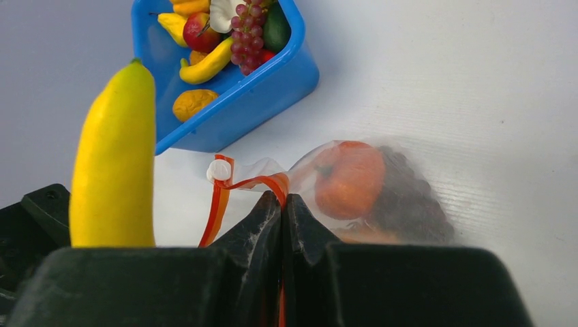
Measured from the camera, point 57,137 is 62 centimeters away.
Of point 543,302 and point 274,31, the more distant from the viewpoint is point 274,31.
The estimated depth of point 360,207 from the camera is 32 centimeters.
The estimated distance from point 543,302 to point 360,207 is 18 centimeters.
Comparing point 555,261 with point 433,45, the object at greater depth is point 433,45.
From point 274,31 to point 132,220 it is 41 centimeters.
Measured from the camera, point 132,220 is 12 centimeters away.
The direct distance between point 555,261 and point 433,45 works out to 27 centimeters.
